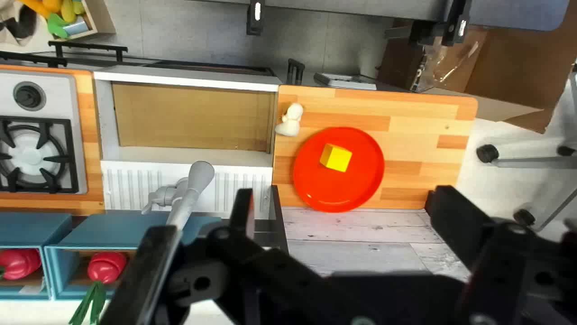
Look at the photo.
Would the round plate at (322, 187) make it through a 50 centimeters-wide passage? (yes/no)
Yes
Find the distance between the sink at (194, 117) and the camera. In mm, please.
710 millimeters
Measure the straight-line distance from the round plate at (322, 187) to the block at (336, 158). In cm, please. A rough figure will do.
8 centimeters
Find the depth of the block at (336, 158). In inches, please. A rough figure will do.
26 inches
